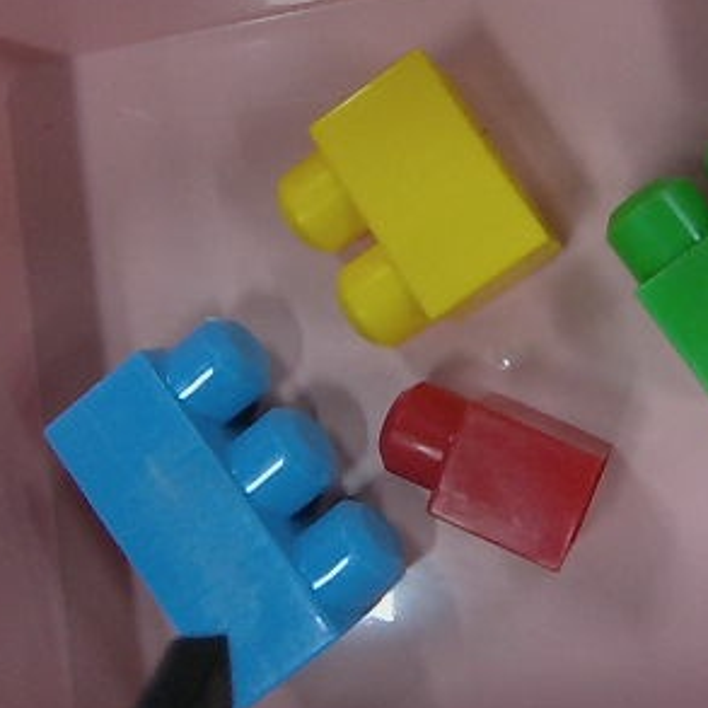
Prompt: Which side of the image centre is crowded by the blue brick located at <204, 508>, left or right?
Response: Left.

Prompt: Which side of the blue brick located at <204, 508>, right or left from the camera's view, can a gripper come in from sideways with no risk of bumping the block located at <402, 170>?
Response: Left.

